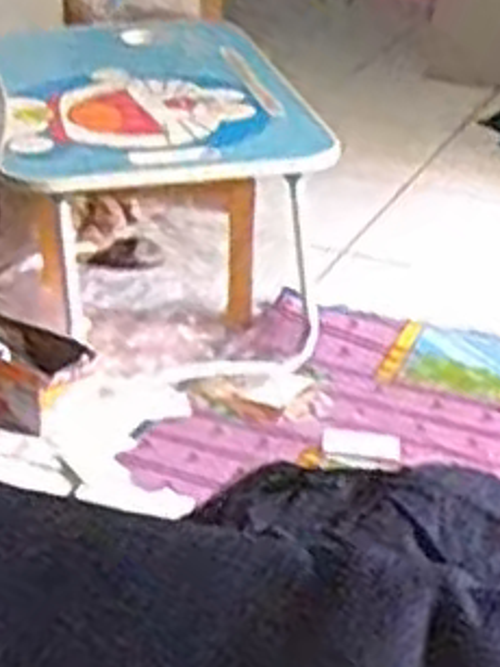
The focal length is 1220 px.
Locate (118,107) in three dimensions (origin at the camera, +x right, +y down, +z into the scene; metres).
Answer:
(-0.165, -0.283, 1.541)

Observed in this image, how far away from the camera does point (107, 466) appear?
1.297 meters

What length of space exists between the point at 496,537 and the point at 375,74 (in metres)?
1.823

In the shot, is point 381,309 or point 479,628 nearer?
point 479,628

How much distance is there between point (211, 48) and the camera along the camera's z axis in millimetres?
1726

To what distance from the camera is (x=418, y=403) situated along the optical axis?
140.9cm

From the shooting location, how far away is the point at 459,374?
1.464 meters

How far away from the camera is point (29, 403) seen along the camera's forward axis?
1.324 meters

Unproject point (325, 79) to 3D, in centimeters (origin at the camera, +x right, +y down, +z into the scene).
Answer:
(16.2, -54.9, 267.9)

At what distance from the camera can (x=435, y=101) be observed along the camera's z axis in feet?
8.284

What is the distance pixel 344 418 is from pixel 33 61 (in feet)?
2.430

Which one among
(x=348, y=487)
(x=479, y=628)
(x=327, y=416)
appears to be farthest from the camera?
(x=327, y=416)

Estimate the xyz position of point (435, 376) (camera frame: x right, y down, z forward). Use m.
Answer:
(0.221, 0.052, 1.460)

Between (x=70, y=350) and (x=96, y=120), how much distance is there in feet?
1.039

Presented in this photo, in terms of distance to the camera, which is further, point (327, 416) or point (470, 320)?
point (470, 320)

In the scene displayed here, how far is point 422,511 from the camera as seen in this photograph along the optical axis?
1.041 meters

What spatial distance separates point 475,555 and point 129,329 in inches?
25.21

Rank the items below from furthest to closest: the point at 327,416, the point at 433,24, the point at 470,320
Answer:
1. the point at 433,24
2. the point at 470,320
3. the point at 327,416

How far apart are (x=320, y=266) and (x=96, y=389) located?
0.470 metres

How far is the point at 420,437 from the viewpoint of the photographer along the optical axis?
134.2 cm

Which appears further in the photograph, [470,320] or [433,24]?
[433,24]

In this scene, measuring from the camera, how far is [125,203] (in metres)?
1.818

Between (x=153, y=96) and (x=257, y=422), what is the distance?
0.471m
